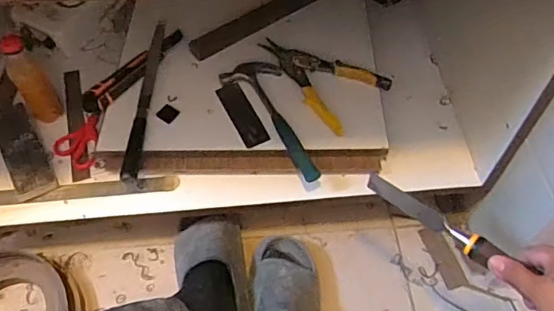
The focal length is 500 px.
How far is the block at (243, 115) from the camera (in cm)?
82.8
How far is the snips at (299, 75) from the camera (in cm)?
86.7
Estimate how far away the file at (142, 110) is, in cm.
83.4
